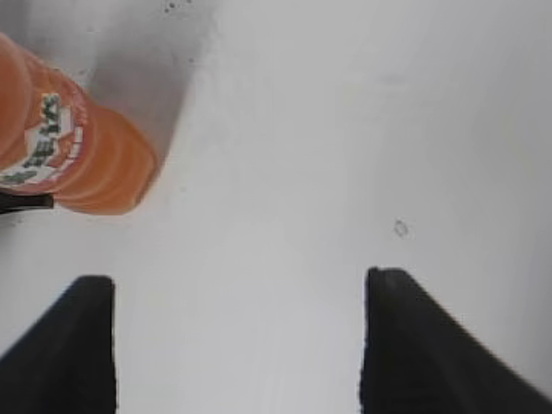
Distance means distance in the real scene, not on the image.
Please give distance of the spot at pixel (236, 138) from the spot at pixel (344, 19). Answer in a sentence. The actual distance between the spot at pixel (236, 138) and the spot at pixel (344, 19) is close to 95mm.
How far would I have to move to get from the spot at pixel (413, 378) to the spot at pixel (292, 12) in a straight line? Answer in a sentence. The distance from the spot at pixel (413, 378) to the spot at pixel (292, 12) is 379mm.
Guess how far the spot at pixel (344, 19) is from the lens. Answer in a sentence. The distance between the lens and the spot at pixel (344, 19) is 440mm.
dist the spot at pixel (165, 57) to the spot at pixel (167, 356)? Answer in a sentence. The direct distance between the spot at pixel (165, 57) and the spot at pixel (167, 356) works out to 181mm.
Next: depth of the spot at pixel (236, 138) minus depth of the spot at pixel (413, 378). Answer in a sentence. How much farther the spot at pixel (236, 138) is than the spot at pixel (413, 378) from the camera: 352mm.
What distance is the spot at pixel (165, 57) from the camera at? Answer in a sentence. The camera sees the spot at pixel (165, 57) at a depth of 458mm.
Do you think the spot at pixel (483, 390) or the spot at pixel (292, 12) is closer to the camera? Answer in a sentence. Of the spot at pixel (483, 390) and the spot at pixel (292, 12), the shallower in depth is the spot at pixel (483, 390).
